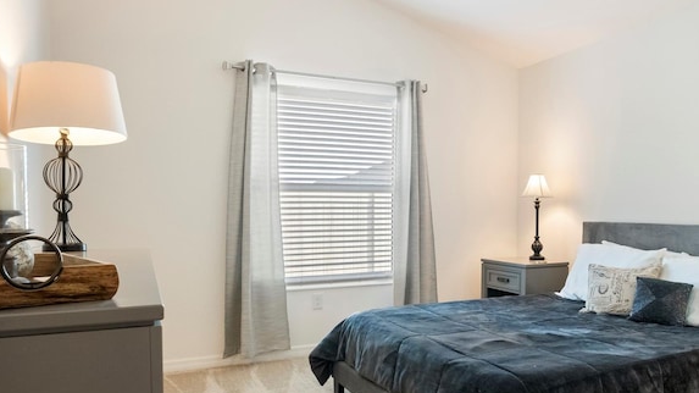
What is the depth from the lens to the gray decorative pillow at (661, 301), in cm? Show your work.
Edges: (633, 299), (688, 308)
Physical size across the view ≈ 30.5 cm
Apparent size = √((688 − 633)² + (308 − 299)²) = 56 px
Focal length ≈ 530 px
Distance = focal length × physical size / apparent size = 530 × 30.5 / 56 = 288.7 cm
